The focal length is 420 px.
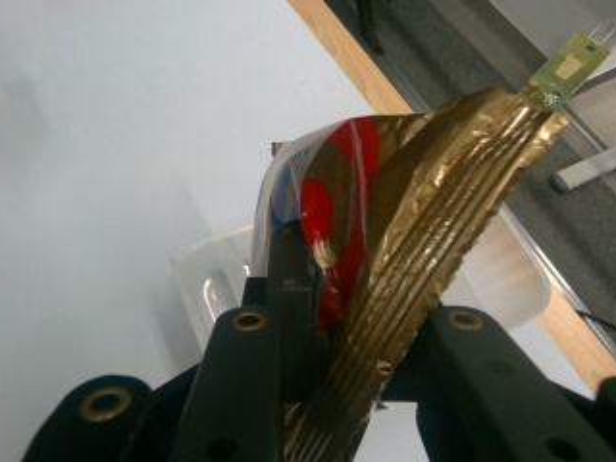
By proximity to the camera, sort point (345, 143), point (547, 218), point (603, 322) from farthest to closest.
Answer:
point (547, 218) → point (603, 322) → point (345, 143)

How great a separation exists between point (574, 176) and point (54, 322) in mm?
1457

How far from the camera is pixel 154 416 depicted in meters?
0.060

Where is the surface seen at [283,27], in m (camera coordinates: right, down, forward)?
(-0.029, -0.239, 0.490)

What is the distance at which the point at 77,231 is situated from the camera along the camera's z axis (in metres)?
0.341

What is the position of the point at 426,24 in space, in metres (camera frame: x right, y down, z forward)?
(0.438, -0.767, 1.555)

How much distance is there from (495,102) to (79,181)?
371mm

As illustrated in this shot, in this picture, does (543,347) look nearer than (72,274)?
No

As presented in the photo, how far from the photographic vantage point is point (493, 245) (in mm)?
331

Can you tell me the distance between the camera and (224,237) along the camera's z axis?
0.302 m

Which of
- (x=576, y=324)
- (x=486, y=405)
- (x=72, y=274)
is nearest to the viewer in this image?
(x=486, y=405)

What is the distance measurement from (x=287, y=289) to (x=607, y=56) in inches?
62.80

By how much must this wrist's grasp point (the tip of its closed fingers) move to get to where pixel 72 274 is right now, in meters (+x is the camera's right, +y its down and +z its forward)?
(-0.193, 0.028, 0.213)

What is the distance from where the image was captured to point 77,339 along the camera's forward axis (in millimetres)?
306

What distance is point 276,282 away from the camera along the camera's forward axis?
81 mm

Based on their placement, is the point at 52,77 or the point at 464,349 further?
the point at 52,77

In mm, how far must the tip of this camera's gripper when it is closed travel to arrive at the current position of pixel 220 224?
271

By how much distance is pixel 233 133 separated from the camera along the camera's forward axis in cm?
41.4

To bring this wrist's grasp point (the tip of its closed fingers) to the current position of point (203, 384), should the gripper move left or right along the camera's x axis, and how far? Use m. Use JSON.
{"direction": "left", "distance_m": 0.020}

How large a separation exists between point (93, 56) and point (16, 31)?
8.1 cm

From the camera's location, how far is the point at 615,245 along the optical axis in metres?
1.278

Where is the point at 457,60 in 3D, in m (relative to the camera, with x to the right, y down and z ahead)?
(0.531, -0.608, 1.502)

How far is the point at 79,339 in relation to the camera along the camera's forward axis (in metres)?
0.307

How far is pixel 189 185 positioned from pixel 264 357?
337 mm

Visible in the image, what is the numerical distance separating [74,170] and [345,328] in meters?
0.366

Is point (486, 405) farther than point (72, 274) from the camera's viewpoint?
No

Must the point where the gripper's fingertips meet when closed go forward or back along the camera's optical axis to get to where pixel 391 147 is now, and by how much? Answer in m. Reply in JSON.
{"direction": "back", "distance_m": 0.031}
